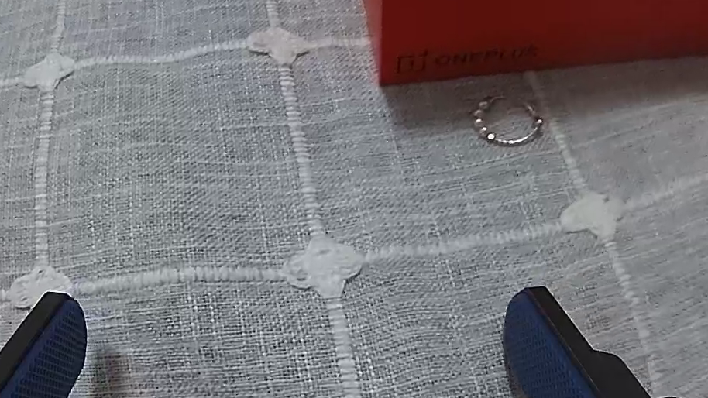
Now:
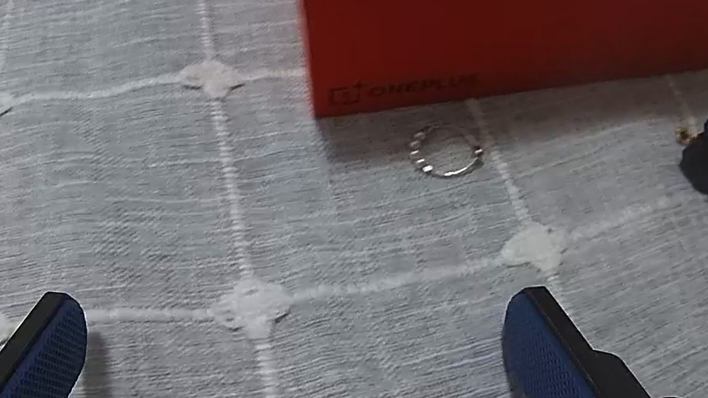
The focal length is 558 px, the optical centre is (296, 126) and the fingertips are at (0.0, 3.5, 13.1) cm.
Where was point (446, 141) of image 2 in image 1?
[507, 111]
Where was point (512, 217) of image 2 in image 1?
[570, 185]
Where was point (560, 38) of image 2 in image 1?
[616, 15]
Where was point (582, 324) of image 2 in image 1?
[633, 290]
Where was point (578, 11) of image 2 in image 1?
out of view
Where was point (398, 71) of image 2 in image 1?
[464, 42]
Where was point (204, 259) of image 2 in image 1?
[275, 220]
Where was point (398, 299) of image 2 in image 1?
[466, 260]
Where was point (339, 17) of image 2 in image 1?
out of view
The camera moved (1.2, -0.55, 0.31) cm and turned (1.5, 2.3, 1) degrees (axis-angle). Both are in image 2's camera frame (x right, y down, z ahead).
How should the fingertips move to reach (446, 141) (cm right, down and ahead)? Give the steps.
Same point in image 1: (507, 111)
Lens distortion: too large to triangulate
Depth ~ 14.3 cm
Right of the camera = (x - centre x) * depth / focal length = (446 - 296) * 14.3 / 558 = 3.8 cm
Down from the camera = (y - centre y) * depth / focal length = (141 - 126) * 14.3 / 558 = 0.4 cm
From the fingertips = (right, down, depth) - fingertips = (3.8, 0.4, 14.3) - (0.0, 3.5, 13.1) = (3.8, -3.1, 1.2) cm
Between the fingers? no
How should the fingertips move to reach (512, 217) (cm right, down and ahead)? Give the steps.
Same point in image 1: (570, 185)
Lens distortion: too large to triangulate
Depth ~ 13.0 cm
Right of the camera ~ 5.3 cm
Down from the camera ~ 2.2 cm
From the fingertips = (right, down, depth) - fingertips = (5.3, 2.2, 13.0) - (0.0, 3.5, 13.1) = (5.3, -1.3, -0.1) cm
Between the fingers? no
